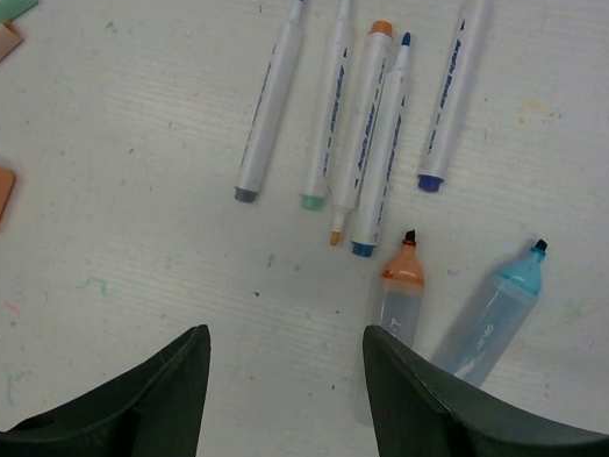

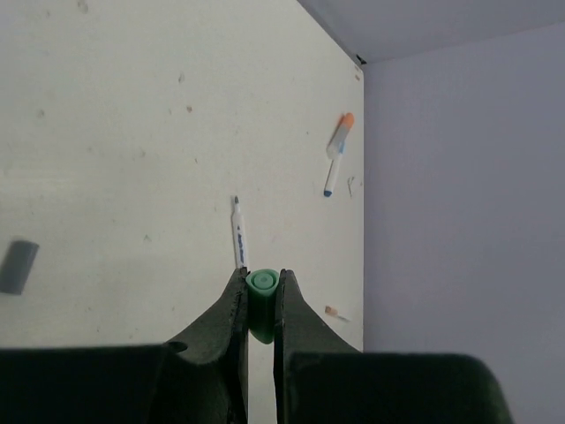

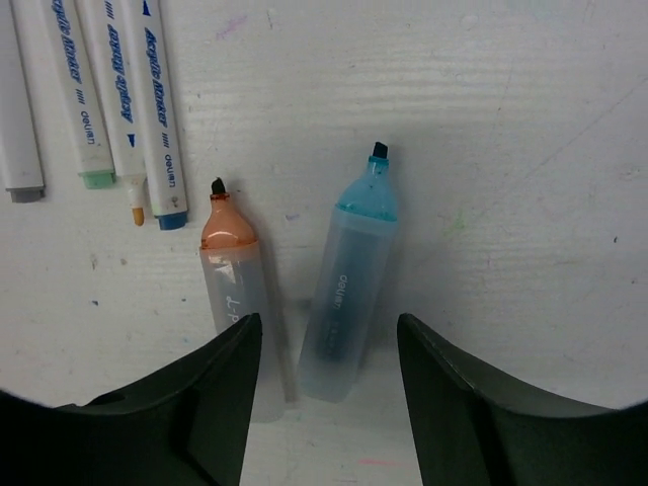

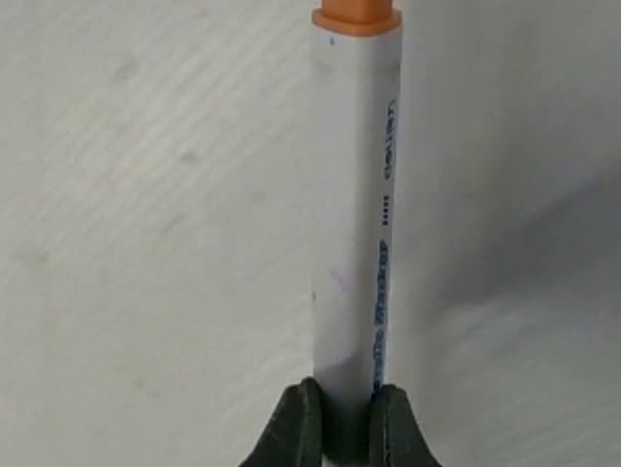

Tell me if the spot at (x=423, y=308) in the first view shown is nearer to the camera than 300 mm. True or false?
True
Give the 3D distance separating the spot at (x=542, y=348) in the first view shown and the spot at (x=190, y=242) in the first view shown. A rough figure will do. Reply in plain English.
Straight-line distance, the spot at (x=542, y=348) in the first view shown to the spot at (x=190, y=242) in the first view shown: 194 mm.
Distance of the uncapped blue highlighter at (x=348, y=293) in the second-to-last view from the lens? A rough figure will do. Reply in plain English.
The photo places the uncapped blue highlighter at (x=348, y=293) in the second-to-last view at a depth of 145 mm.
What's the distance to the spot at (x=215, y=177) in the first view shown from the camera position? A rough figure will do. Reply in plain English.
The spot at (x=215, y=177) in the first view shown has a depth from the camera of 251 mm.
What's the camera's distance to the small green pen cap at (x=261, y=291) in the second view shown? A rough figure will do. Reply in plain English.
The distance between the lens and the small green pen cap at (x=261, y=291) in the second view shown is 120 mm.
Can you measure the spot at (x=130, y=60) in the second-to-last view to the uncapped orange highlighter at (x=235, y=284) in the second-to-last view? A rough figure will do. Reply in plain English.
The distance from the spot at (x=130, y=60) in the second-to-last view to the uncapped orange highlighter at (x=235, y=284) in the second-to-last view is 89 mm.
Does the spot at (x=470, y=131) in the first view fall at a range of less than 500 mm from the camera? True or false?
True
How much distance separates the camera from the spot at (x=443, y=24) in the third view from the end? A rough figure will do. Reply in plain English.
Seen from the camera, the spot at (x=443, y=24) in the third view from the end lies at a depth of 627 mm.
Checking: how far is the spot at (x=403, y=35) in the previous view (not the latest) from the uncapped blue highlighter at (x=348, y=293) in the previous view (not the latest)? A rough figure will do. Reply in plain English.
The straight-line distance between the spot at (x=403, y=35) in the previous view (not the latest) and the uncapped blue highlighter at (x=348, y=293) in the previous view (not the latest) is 91 mm.
